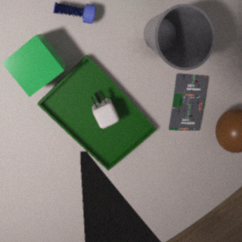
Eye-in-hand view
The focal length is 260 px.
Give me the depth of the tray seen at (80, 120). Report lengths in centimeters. 36.3
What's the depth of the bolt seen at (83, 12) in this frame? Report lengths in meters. 0.298
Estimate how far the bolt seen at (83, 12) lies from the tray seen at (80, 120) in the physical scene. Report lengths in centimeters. 14.7
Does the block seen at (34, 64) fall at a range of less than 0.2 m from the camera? Nope.
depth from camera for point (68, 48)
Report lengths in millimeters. 329
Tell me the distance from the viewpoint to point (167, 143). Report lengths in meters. 0.401
